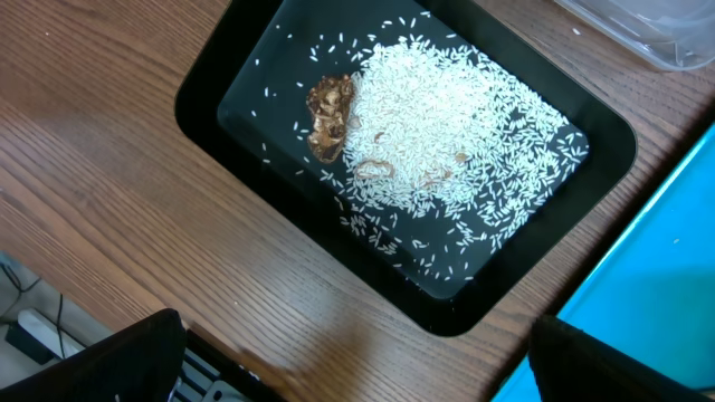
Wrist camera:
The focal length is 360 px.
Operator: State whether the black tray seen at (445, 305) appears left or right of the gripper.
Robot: Right.
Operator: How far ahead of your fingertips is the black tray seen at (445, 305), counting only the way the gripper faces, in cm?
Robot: 15.3 centimetres.
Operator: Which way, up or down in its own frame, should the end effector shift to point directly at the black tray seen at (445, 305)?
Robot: Down.
